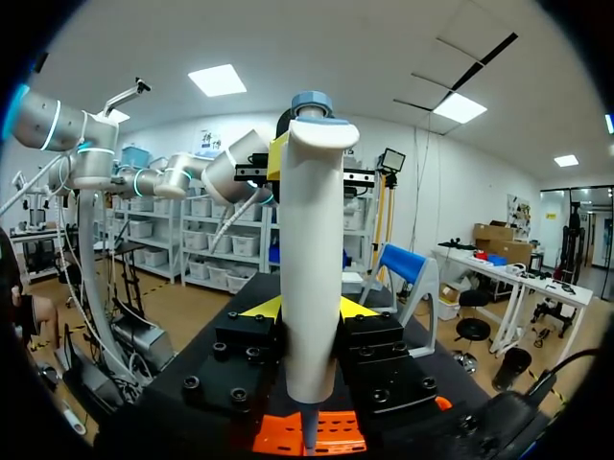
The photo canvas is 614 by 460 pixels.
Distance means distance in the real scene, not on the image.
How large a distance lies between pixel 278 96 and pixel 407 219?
8.131 ft

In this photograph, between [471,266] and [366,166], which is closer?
[471,266]

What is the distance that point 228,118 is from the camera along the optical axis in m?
2.699

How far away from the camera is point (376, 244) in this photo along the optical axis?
2041 millimetres

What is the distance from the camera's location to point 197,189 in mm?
2601

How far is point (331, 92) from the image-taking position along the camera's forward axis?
212.4cm

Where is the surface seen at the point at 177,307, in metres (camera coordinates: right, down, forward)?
(-1.455, 0.900, 1.705)

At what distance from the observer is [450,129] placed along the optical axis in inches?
94.50

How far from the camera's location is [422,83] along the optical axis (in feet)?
5.149

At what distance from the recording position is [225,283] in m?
2.224

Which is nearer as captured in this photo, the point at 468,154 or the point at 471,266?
the point at 471,266

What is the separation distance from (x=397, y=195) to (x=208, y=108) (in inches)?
124.30

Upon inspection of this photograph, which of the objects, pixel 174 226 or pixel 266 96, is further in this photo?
pixel 174 226

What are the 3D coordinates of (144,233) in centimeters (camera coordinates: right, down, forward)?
(-267.8, 14.7, 243.1)

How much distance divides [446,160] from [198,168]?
3.416 meters

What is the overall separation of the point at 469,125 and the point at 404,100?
3.959 ft

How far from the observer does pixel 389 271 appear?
665 millimetres

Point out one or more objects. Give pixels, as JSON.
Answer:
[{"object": "white pipette", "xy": [312, 249]}, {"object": "orange bin", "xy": [338, 434]}]
